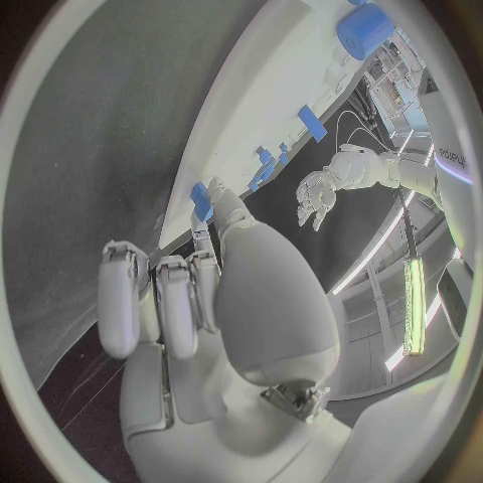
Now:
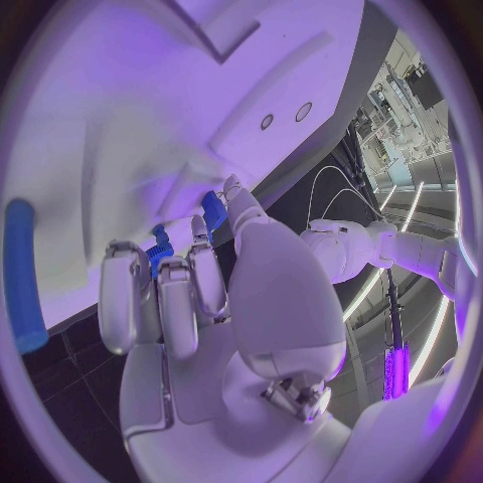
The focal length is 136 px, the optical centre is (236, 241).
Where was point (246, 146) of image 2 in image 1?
[318, 108]
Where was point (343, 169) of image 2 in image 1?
[358, 113]
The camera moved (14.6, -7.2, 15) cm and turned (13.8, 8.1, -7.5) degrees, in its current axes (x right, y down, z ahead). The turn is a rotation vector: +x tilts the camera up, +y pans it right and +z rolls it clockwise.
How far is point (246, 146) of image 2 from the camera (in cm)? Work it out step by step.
In image 1: (318, 108)
Lens distortion: too large to triangulate
Depth ≈ 10.6 cm
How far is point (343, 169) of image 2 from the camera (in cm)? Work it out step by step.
In image 1: (358, 113)
Lens distortion: too large to triangulate
Depth ≈ 50.7 cm
